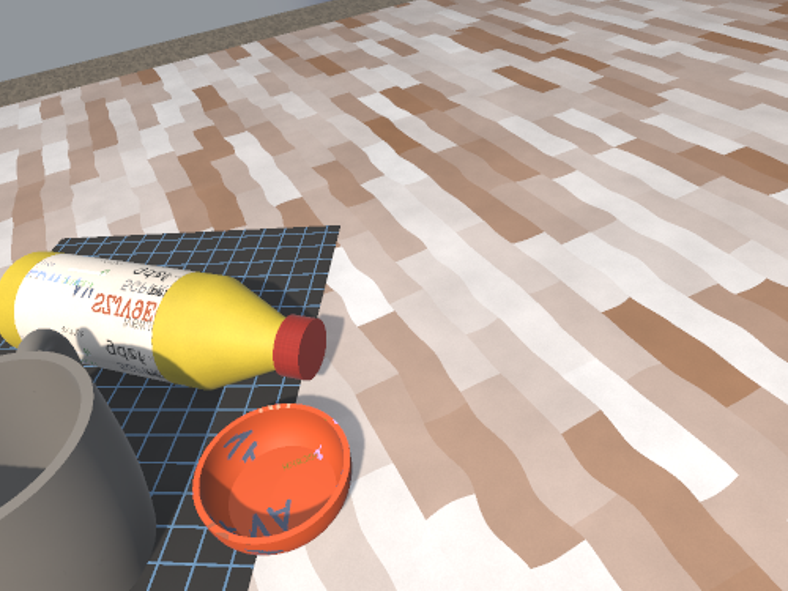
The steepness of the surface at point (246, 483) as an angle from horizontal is 0 deg.
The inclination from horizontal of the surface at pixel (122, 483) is 87 deg.
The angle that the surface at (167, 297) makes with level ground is 15 deg.
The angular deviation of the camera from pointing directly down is 50 deg.
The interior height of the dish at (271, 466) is 0.02 m.
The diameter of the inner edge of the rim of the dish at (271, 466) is 0.06 m.
